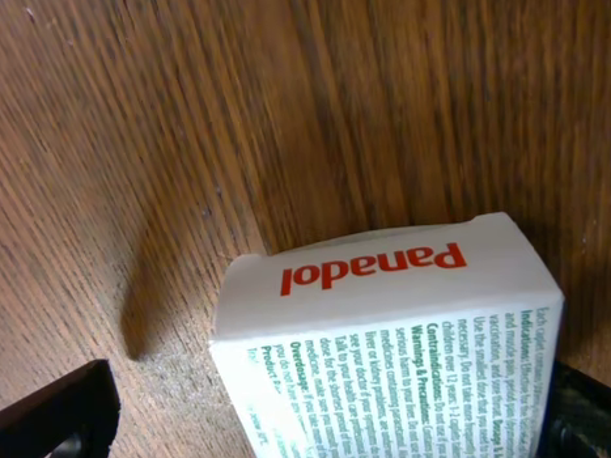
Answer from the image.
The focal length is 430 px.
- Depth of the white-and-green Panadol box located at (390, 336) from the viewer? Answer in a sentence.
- The camera is 5.9 cm from the white-and-green Panadol box located at (390, 336).
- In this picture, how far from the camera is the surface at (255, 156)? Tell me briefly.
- Somewhere near 7.9 cm.
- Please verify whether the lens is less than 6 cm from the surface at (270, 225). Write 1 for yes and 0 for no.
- 0
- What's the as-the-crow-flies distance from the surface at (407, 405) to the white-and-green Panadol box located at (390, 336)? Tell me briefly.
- Best guess: 1.3 cm.
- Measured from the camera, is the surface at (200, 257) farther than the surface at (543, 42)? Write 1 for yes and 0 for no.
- 1
